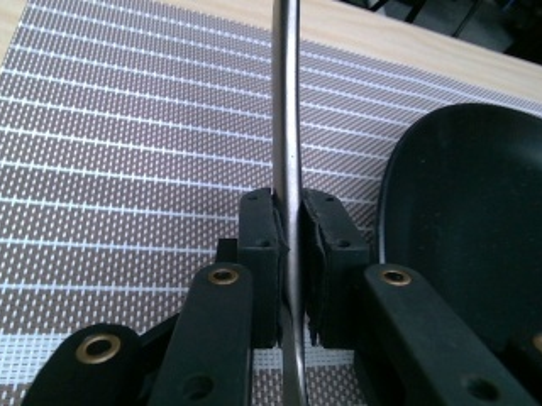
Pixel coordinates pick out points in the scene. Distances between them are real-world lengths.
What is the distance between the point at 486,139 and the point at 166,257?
0.157 m

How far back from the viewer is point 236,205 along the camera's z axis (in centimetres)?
13.0

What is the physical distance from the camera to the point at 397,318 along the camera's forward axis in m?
0.061

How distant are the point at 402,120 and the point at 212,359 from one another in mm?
173

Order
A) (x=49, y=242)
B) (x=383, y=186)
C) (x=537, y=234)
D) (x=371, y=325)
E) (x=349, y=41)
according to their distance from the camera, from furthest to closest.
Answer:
(x=349, y=41) → (x=537, y=234) → (x=383, y=186) → (x=49, y=242) → (x=371, y=325)

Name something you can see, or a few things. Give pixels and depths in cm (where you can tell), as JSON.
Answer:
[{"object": "striped placemat", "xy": [109, 170], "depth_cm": 11.9}, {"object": "slim metal utensil", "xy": [283, 102]}, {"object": "black round plate", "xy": [508, 220], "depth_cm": 16.7}]

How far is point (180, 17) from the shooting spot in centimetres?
17.2

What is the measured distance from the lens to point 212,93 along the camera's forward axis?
154mm

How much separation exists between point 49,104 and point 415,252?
0.140m

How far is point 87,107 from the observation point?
128 millimetres

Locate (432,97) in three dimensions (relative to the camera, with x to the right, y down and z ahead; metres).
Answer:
(0.094, -0.062, 0.217)

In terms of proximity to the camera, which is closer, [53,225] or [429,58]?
[53,225]

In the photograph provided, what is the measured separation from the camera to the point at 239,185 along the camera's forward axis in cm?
13.5

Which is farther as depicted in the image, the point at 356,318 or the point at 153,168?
the point at 153,168

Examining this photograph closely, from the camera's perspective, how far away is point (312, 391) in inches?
4.03

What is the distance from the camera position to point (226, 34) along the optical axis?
0.178 meters

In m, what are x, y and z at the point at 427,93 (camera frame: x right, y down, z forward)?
(0.091, -0.064, 0.217)
